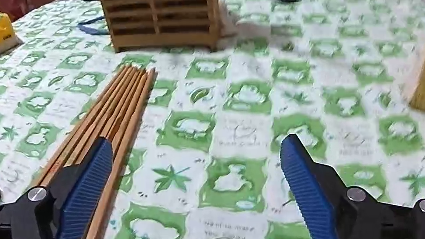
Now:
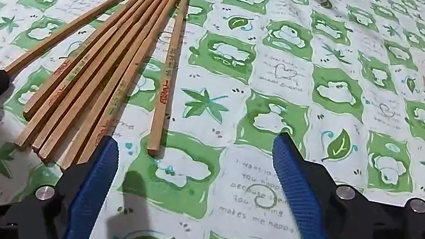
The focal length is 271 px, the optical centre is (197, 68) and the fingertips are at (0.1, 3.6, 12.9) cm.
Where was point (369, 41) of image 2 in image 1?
[335, 71]
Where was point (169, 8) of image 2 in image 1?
[137, 97]
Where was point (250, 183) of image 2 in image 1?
[212, 238]
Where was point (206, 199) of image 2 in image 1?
out of view
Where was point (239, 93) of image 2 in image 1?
[200, 163]
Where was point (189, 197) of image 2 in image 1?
out of view
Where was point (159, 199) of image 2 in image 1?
out of view
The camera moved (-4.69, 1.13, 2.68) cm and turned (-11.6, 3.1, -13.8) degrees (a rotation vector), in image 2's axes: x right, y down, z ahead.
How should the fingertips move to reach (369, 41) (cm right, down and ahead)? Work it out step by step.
Match in image 1: (335, 71)
Lens distortion: too large to triangulate
Depth by eye: about 24.1 cm
Right of the camera: about 18.1 cm
Down from the camera: about -2.8 cm
Offset = (right, down, depth) - fingertips = (18.1, -2.8, 24.1) - (0.1, 3.6, 12.9) = (18.0, -6.4, 11.2) cm
Between the fingers? no
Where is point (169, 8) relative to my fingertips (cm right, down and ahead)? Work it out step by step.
Match in image 1: (137, 97)
Lens distortion: small
With the camera's turn undone = (137, 97) rotated by (11.6, -3.1, 13.8) degrees = (123, 25)
Disparity in x = 123 - 169 = -46 px
Pixels from centre = 123 - 197 = -74 px
Depth = (focal length * move right - pixels from centre * move ahead) / disparity = (271 * (-4.69) - (-74) * 2.68) / (-46) = (-1270.99 - (-198.32)) / (-46) = -1072.67 / (-46) = 23.3 cm
Right of the camera: about -2.5 cm
Down from the camera: about -5.3 cm
Offset = (right, down, depth) - fingertips = (-2.5, -5.3, 23.3) - (0.1, 3.6, 12.9) = (-2.6, -8.9, 10.4) cm
Between the fingers? no
